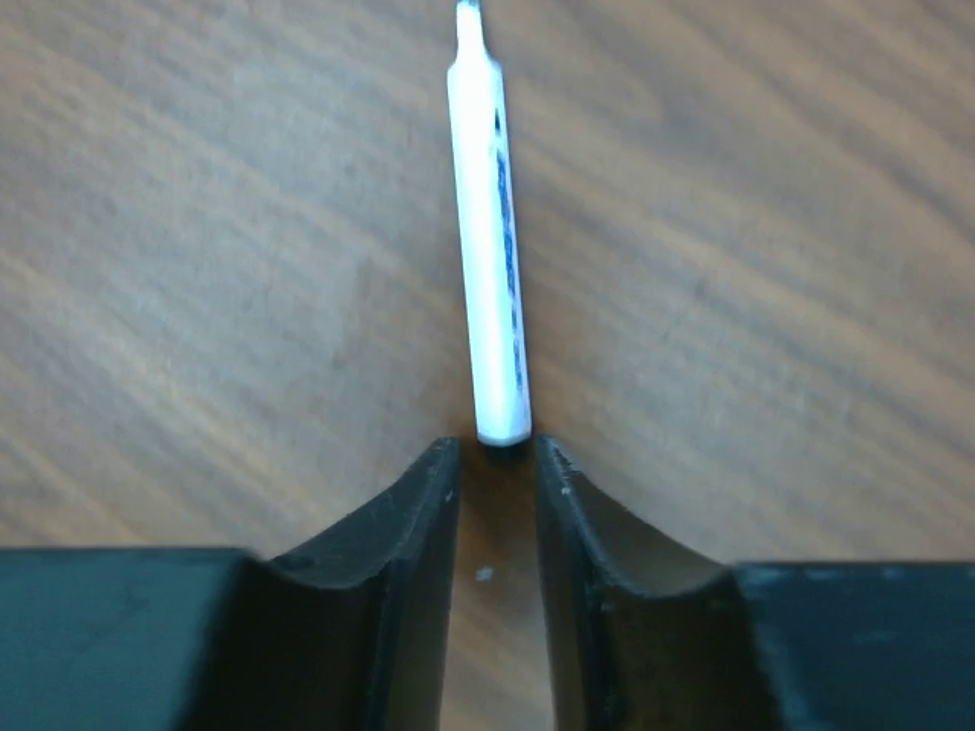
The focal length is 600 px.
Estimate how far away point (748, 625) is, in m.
0.032
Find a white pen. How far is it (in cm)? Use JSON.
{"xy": [476, 84], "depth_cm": 13.5}
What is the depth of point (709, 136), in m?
0.140
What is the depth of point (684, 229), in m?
0.143
